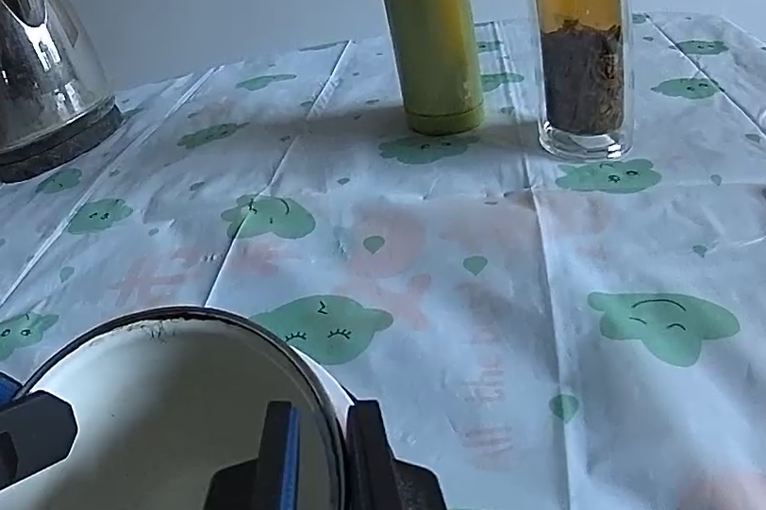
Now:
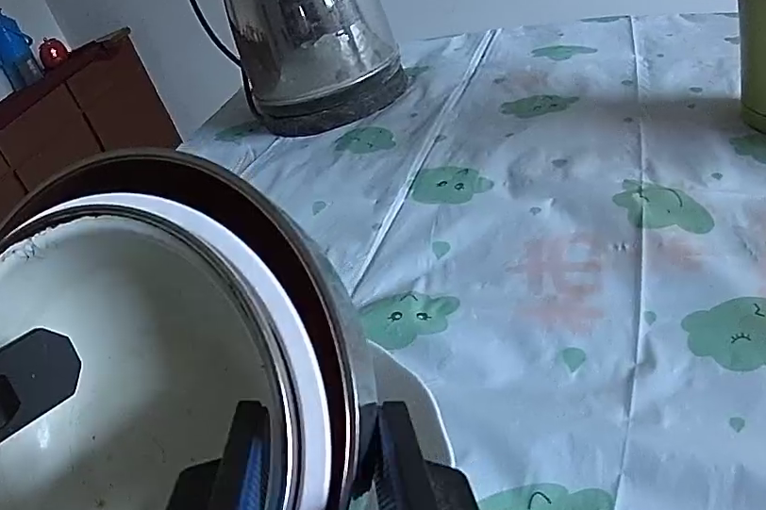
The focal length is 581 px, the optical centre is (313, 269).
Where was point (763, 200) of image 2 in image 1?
[380, 198]
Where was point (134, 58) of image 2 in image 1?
out of view
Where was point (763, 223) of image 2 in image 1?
[370, 221]
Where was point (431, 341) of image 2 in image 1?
[23, 353]
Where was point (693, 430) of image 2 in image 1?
hidden
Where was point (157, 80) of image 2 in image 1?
out of view
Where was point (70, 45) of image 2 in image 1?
out of view
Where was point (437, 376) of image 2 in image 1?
hidden
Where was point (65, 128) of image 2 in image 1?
out of view
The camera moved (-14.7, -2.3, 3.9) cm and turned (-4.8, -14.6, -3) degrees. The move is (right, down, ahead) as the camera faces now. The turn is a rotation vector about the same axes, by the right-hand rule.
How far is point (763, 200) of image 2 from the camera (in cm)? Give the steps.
In image 1: (380, 198)
Lens distortion: too large to triangulate
Estimated depth ≈ 27.5 cm
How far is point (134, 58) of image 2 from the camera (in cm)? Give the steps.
In image 1: out of view, so can't triangulate
Estimated depth ≈ 235.3 cm
